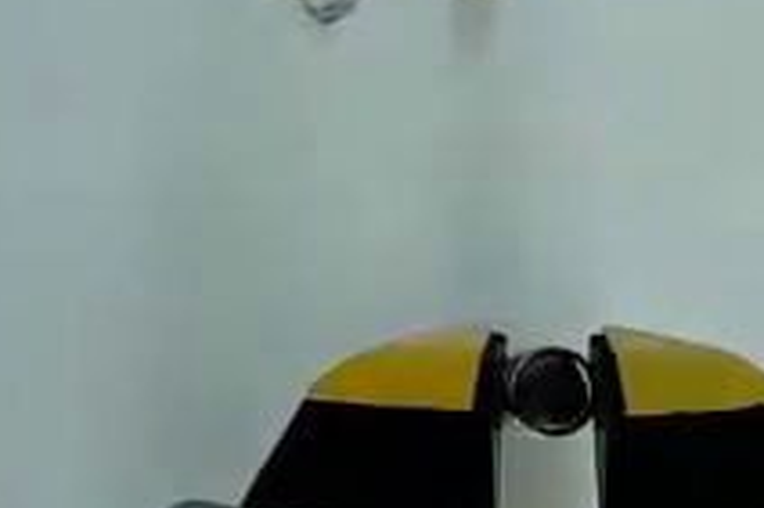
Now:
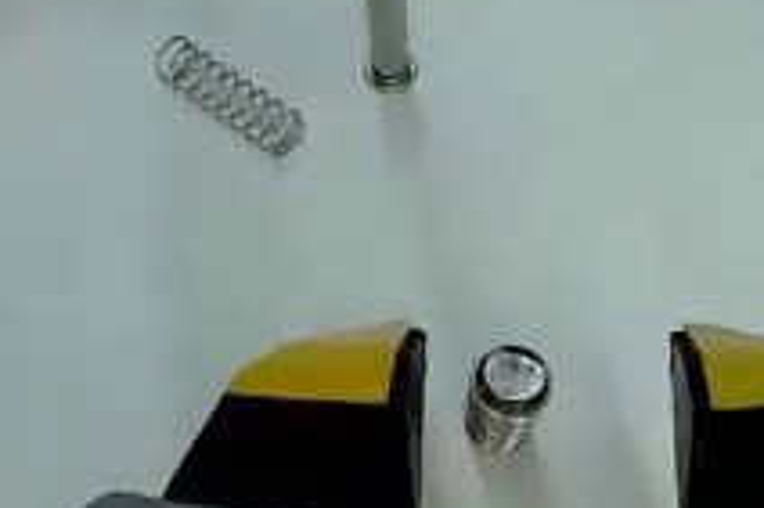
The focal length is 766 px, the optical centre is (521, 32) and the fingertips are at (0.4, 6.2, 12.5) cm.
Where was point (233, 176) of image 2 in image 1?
[269, 30]
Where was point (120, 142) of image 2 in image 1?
out of view
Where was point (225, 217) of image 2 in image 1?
[250, 74]
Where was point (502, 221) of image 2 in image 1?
[556, 164]
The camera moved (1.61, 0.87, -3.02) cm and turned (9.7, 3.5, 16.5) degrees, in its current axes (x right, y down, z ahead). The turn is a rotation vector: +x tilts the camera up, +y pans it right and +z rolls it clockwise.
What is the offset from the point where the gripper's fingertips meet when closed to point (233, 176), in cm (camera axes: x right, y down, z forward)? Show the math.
Same point in image 1: (269, 30)
Lens distortion: too large to triangulate
Estimated depth ~ 21.6 cm
Right of the camera ~ -8.7 cm
Down from the camera ~ 4.3 cm
Offset = (right, down, depth) - fingertips = (-8.7, 4.3, 21.6) - (0.4, 6.2, 12.5) = (-9.1, -1.9, 9.1) cm
Would closing now pinch that exact spot? no
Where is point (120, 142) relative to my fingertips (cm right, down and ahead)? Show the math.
Same point in image 1: out of view, so can't triangulate
Estimated depth ~ 21.8 cm
Right of the camera ~ -12.7 cm
Down from the camera ~ 3.5 cm
Offset = (right, down, depth) - fingertips = (-12.7, 3.5, 21.8) - (0.4, 6.2, 12.5) = (-13.1, -2.7, 9.3) cm
Would closing now pinch that exact spot? no
